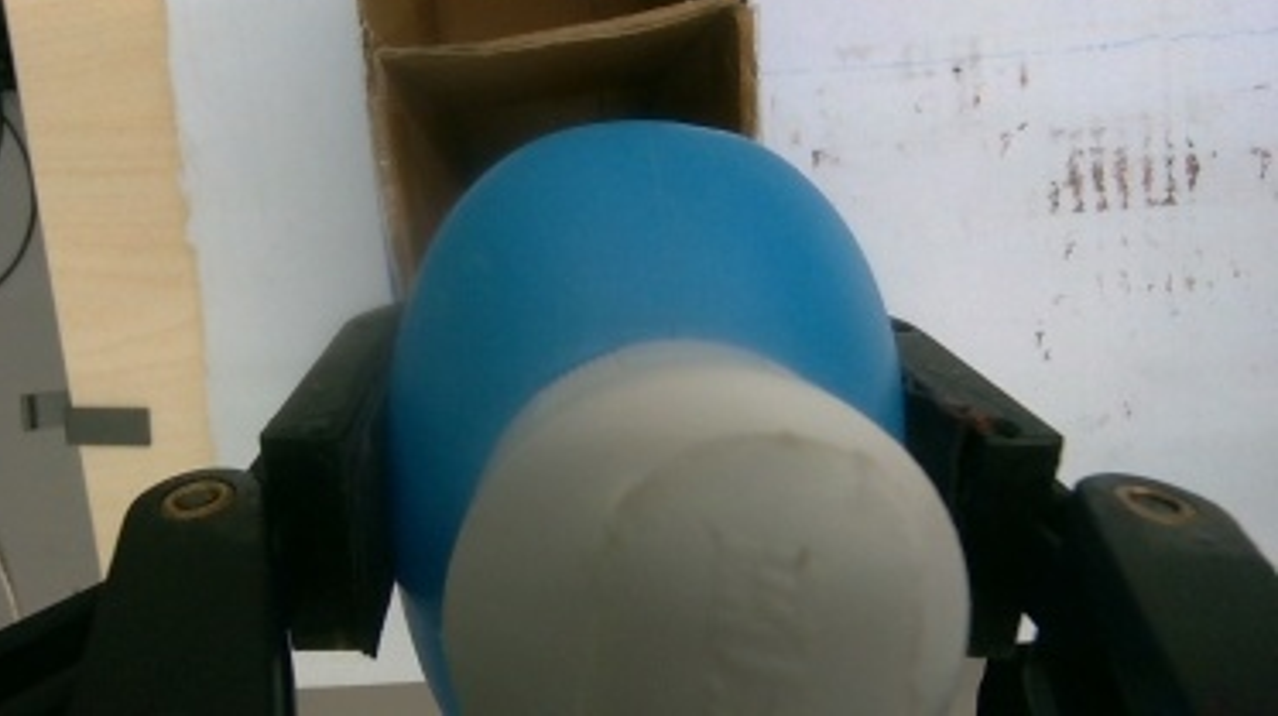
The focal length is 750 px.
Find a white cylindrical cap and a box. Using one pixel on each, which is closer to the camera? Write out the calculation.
White cylindrical cap: pixel (710, 566), depth ≈ 5.2 cm
Box: pixel (553, 8), depth ≈ 33.4 cm
Compare the depths: 5.2 < 33.4
Closer to the camera: white cylindrical cap
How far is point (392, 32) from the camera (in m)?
0.217
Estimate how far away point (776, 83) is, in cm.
34.4
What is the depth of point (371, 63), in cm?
18.6
